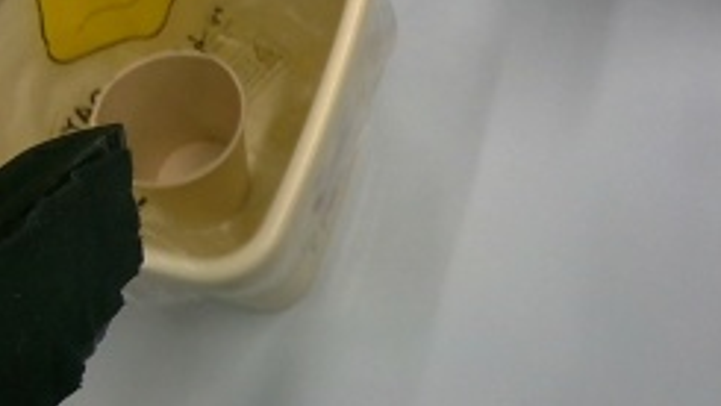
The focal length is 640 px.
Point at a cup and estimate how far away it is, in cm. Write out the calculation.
Pixel: (172, 98)
Edge pixels: (140, 62), (236, 210)
Apparent size = √((236 − 140)² + (210 − 62)²) = 176 px
True size ≈ 9.0 cm
Depth = focal length × true size ÷ apparent size = 640 × 9.0 ÷ 176 = 32.7 cm
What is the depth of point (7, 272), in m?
0.07
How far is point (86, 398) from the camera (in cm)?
33.6
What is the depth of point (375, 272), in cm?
36.1
